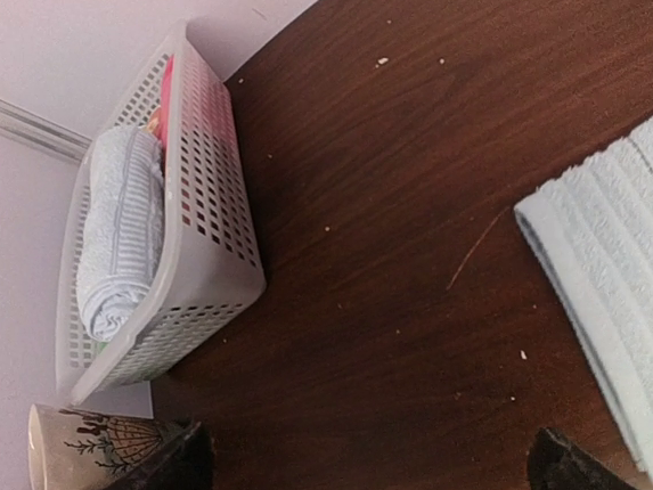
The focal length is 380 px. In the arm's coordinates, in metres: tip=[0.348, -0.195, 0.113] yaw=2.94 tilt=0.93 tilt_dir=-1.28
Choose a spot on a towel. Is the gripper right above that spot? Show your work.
Towel: pixel (623, 233)
Spot straight below the gripper: (480, 425)
Gap right in the picture ≈ 0.081 m
Gap up in the picture ≈ 0.081 m
Picture right, in the arm's axes = (cos(yaw), sin(yaw)) = (cos(2.94), sin(2.94)) = (-0.980, 0.200)
Picture up, in the arm's axes = (-sin(yaw), cos(yaw)) = (-0.200, -0.980)
Move = gap right * picture right + gap up * picture up = 0.081 * (-0.980, 0.200) + 0.081 * (-0.200, -0.980) = (-0.096, -0.063) m
Target = tip + move = (0.348, -0.195) + (-0.096, -0.063) = (0.252, -0.258) m
Distance to move = sqrt((-0.096)^2 + (-0.063)^2) = 0.115 m
Lined up (within 0.02 m)? 0.115 >= 0.02, so no
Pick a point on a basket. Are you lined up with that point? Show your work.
Basket: pixel (209, 279)
Spot straight below the gripper: (480, 425)
Gap right in the picture ≈ -0.136 m
Gap up in the picture ≈ 0.079 m
Picture right, in the arm's axes = (cos(yaw), sin(yaw)) = (cos(2.94), sin(2.94)) = (-0.980, 0.200)
Picture up, in the arm's axes = (-sin(yaw), cos(yaw)) = (-0.200, -0.980)
Move = gap right * picture right + gap up * picture up = -0.136 * (-0.980, 0.200) + 0.079 * (-0.200, -0.980) = (0.117, -0.105) m
Target = tip + move = (0.348, -0.195) + (0.117, -0.105) = (0.465, -0.300) m
Distance to move = sqrt(0.117^2 + (-0.105)^2) = 0.157 m
Lined up (within 0.02 m)? 0.157 >= 0.02, so no
